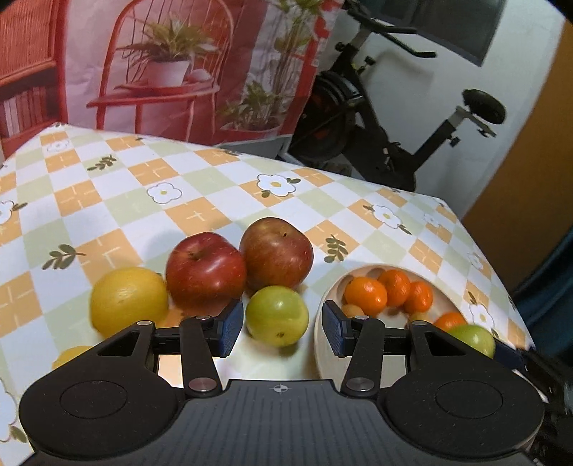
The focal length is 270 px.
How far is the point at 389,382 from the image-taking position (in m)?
0.194

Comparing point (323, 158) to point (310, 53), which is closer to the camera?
point (310, 53)

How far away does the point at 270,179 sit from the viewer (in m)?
0.383

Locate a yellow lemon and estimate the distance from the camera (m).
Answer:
(129,299), 0.144 m

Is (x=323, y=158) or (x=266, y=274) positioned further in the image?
(x=323, y=158)

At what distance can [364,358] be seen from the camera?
0.240 ft

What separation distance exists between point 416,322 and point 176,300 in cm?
15.1

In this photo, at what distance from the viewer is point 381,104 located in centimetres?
125.0

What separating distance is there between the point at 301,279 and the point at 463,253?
0.357m

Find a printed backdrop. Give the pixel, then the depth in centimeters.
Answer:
(161, 65), 59.5 centimeters

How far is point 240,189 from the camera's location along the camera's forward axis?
0.345 meters

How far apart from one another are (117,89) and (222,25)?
378mm

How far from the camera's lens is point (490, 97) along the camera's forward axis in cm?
62.8

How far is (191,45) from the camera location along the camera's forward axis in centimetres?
61.2

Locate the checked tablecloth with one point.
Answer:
[143, 201]

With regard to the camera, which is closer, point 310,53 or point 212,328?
point 212,328

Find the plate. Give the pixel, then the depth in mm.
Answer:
(329, 365), 192 mm

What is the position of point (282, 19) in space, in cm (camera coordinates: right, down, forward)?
(0.1, -81.8, 73.6)

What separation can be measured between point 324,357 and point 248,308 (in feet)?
0.228

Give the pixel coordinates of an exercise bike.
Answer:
[371, 144]

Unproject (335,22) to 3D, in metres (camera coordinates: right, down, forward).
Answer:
(0.239, -0.983, 0.886)

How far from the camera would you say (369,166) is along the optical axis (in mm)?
1194
